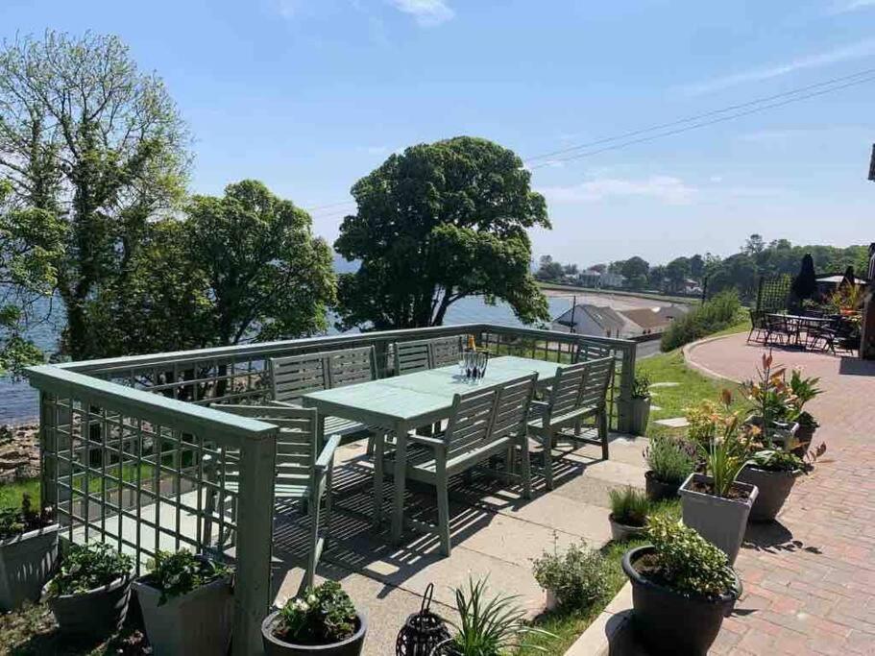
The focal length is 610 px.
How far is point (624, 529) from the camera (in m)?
3.707
